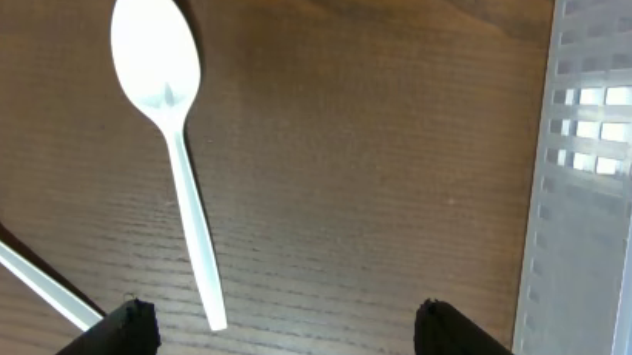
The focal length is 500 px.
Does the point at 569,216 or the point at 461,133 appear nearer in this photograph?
the point at 569,216

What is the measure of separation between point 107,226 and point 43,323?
5.9 cm

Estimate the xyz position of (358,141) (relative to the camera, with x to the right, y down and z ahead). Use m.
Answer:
(0.020, -0.018, 0.244)

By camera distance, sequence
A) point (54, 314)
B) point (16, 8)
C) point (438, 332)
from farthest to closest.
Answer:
point (54, 314) → point (16, 8) → point (438, 332)

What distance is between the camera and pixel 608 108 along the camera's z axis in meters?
0.194

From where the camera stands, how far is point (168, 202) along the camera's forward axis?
0.783 ft

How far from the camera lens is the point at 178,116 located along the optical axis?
9.03 inches

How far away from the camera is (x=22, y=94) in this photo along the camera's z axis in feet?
0.731

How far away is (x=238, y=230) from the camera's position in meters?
0.245

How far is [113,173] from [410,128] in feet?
0.475

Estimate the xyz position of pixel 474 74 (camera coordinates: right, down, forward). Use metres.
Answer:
(0.076, -0.050, 0.246)

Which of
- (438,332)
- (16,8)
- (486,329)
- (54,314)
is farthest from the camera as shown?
(486,329)

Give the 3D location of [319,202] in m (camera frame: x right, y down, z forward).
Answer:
(0.001, 0.012, 0.247)

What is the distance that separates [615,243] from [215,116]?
169mm

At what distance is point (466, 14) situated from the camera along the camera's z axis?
0.790ft

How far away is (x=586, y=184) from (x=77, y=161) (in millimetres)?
223

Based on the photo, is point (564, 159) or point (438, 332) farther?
point (564, 159)

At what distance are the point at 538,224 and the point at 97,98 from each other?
21.9cm

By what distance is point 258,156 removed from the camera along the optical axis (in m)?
0.240

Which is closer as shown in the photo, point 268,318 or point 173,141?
point 173,141

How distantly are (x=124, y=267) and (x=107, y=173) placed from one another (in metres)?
0.047

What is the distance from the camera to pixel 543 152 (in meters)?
0.248

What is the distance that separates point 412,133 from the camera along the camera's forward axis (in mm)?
247
